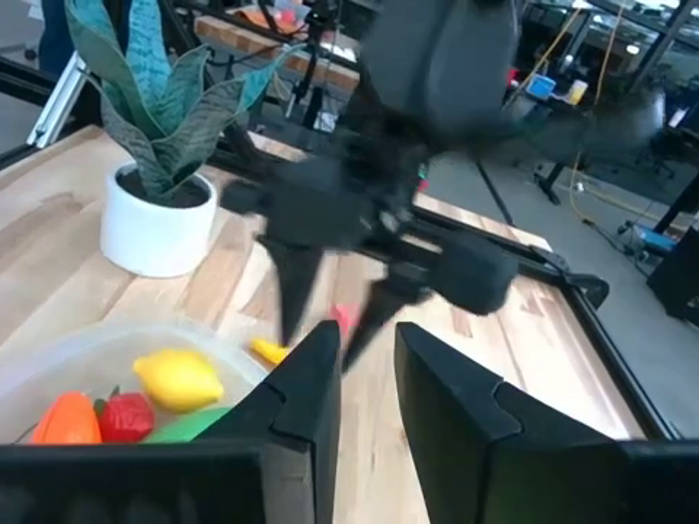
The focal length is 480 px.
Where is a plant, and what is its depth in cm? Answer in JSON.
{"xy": [166, 117], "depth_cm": 37.7}
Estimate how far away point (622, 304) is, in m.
2.88
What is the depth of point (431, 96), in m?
0.21
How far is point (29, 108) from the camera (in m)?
0.62
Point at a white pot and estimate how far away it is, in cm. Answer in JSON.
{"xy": [153, 235], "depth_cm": 41.2}
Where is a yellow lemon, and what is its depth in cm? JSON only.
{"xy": [182, 386], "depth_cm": 30.5}
